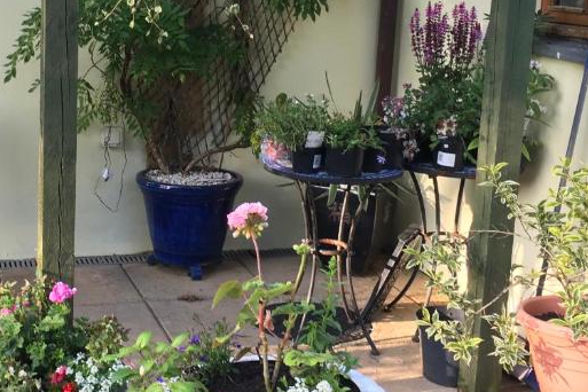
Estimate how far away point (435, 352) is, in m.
3.357
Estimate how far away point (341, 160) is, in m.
3.510
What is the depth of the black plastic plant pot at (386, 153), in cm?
363.9
